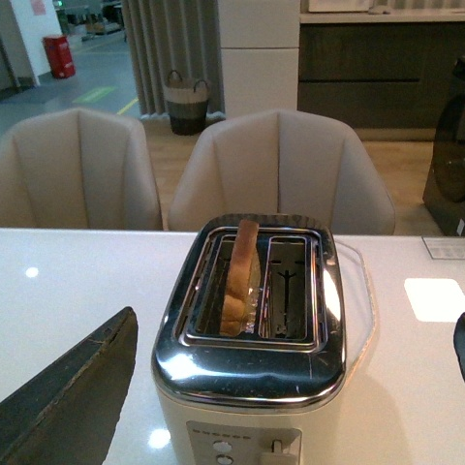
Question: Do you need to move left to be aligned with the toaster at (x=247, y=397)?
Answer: Yes.

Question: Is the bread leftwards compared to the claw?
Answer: Yes.

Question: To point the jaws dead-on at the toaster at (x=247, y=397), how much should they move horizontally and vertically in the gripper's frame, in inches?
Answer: Left: 0.8 in and down: 6.3 in.

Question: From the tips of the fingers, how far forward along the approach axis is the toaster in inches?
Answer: 3.9 in.

